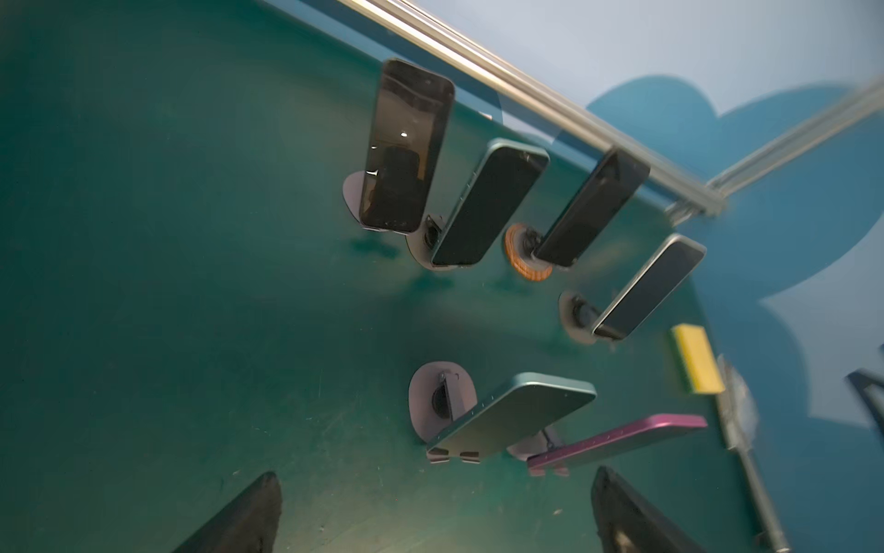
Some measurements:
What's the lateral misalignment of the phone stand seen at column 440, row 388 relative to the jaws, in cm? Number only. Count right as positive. +0.8
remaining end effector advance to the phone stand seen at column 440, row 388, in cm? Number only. 19.4
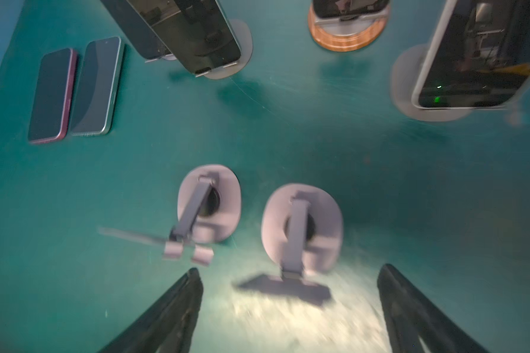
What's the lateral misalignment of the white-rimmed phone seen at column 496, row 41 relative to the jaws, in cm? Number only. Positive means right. +13.6
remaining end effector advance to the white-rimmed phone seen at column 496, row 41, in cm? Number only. 8.2
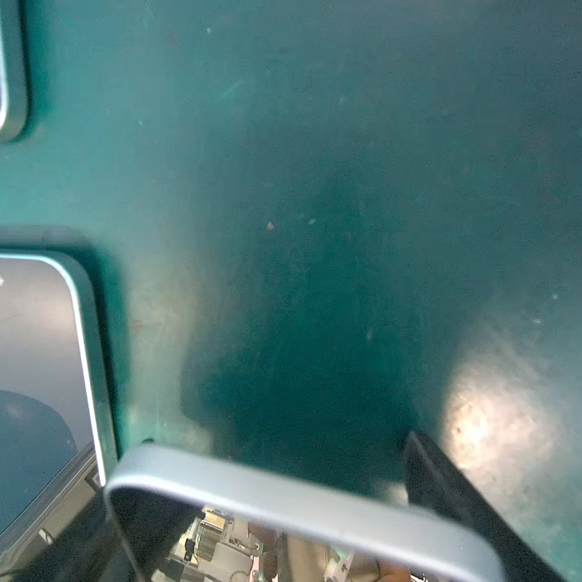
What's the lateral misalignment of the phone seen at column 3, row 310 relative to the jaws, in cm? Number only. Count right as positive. -8.8
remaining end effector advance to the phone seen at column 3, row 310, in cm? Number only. 2.9
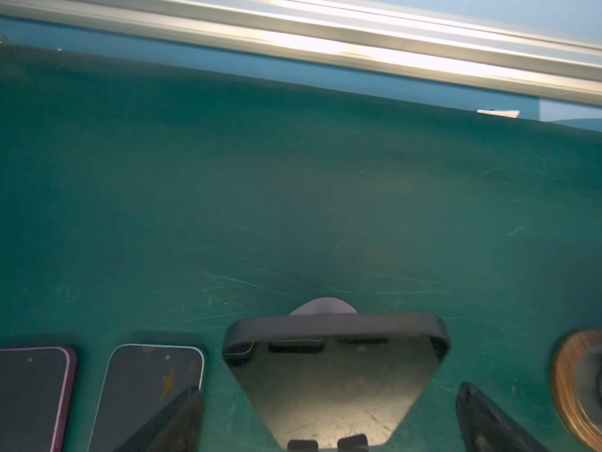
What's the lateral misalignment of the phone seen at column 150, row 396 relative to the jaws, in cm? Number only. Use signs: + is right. -13.3
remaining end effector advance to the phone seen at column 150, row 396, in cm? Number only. 6.4
